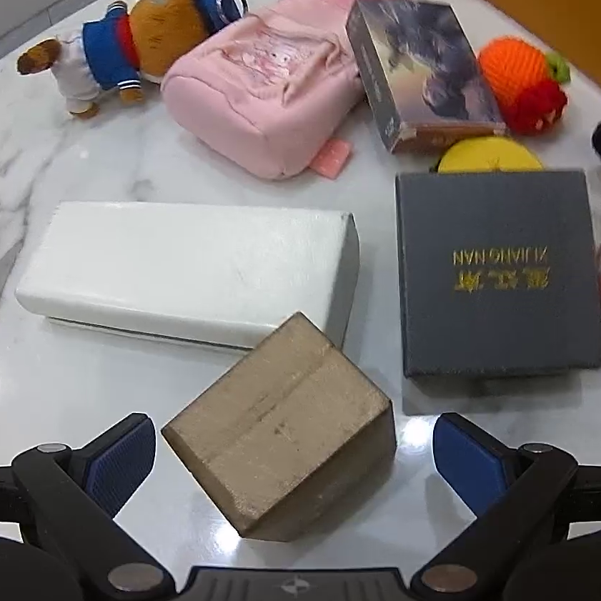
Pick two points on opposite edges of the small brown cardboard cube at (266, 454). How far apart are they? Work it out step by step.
Physical span ≈ 5.8 cm
Endpoints: (211, 500), (365, 374)
Apparent span = √((365 - 211)² + (500 - 374)²) = 199 px
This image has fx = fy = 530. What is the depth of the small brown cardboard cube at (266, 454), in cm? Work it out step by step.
Depth = focal length × physical span / apparent span = 530 × 5.8 / 199 = 15.4 cm
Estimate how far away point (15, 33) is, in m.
1.29
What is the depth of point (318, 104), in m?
0.25
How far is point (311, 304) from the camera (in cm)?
20.1
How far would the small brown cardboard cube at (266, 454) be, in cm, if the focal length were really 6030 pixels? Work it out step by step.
Depth = focal length × physical span / apparent span = 6030 × 5.8 / 199 = 175.7 cm
